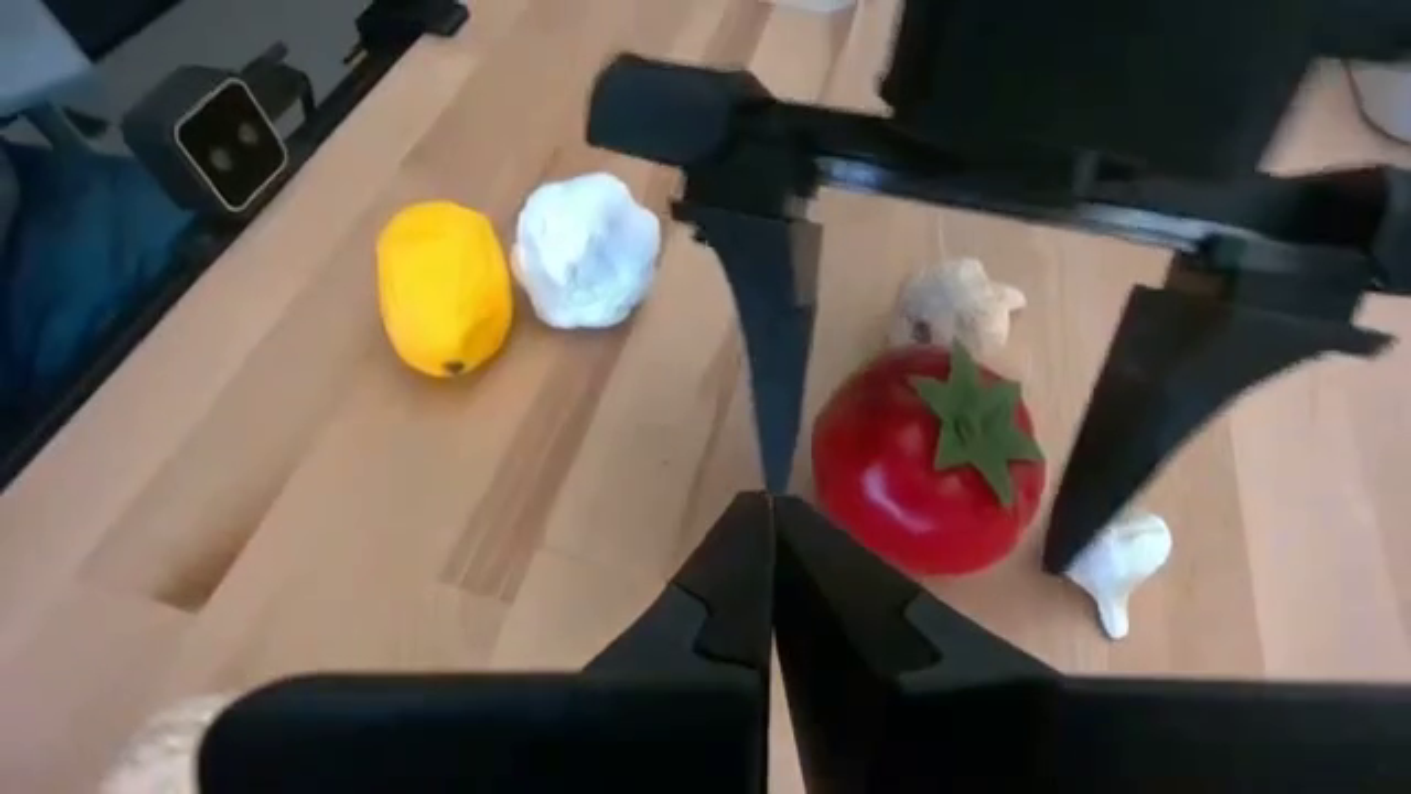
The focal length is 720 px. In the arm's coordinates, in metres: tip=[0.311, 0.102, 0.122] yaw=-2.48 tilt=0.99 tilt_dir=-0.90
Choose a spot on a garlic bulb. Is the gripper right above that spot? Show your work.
Garlic bulb: at (1125, 554)
Where the gripper would land: (752, 714)
Error right in the picture ≈ 0.111 m
Error up in the picture ≈ 0.038 m
Picture right, in the arm's axes = (cos(yaw), sin(yaw)) = (cos(-2.48), sin(-2.48)) = (-0.789, -0.614)
Picture up, in the arm's axes = (-sin(yaw), cos(yaw)) = (0.614, -0.789)
Move = error right · picture right + error up · picture up = 0.111 · (-0.789, -0.614) + 0.038 · (0.614, -0.789) = (-0.064, -0.098) m
New position = tip + move = (0.311, 0.102) + (-0.064, -0.098) = (0.247, 0.004) m
Distance to move = √((-0.064)² + (-0.098)²) = 0.117 m
Lined up (within 0.02 m)? 0.117 ≥ 0.02, so no
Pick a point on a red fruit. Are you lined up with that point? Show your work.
Red fruit: at (929, 459)
Where the gripper would land: (752, 714)
Error right in the picture ≈ 0.047 m
Error up in the picture ≈ 0.051 m
Picture right, in the arm's axes = (cos(yaw), sin(yaw)) = (cos(-2.48), sin(-2.48)) = (-0.789, -0.614)
Picture up, in the arm's axes = (-sin(yaw), cos(yaw)) = (0.614, -0.789)
Move = error right · picture right + error up · picture up = 0.047 · (-0.789, -0.614) + 0.051 · (0.614, -0.789) = (-0.006, -0.069) m
New position = tip + move = (0.311, 0.102) + (-0.006, -0.069) = (0.305, 0.033) m
Distance to move = √((-0.006)² + (-0.069)²) = 0.069 m
Lined up (within 0.02 m)? 0.069 ≥ 0.02, so no
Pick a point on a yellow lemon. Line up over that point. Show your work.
Yellow lemon: at (444, 274)
Where the gripper would land: (752, 714)
Error right in the picture ≈ -0.104 m
Error up in the picture ≈ 0.132 m
Picture right, in the arm's axes = (cos(yaw), sin(yaw)) = (cos(-2.48), sin(-2.48)) = (-0.789, -0.614)
Picture up, in the arm's axes = (-sin(yaw), cos(yaw)) = (0.614, -0.789)
Move = error right · picture right + error up · picture up = -0.104 · (-0.789, -0.614) + 0.132 · (0.614, -0.789) = (0.163, -0.040) m
New position = tip + move = (0.311, 0.102) + (0.163, -0.040) = (0.474, 0.062) m
Distance to move = √(0.163² + (-0.040)²) = 0.168 m
Lined up before the move (within 0.02 m)? 0.168 ≥ 0.02, so no
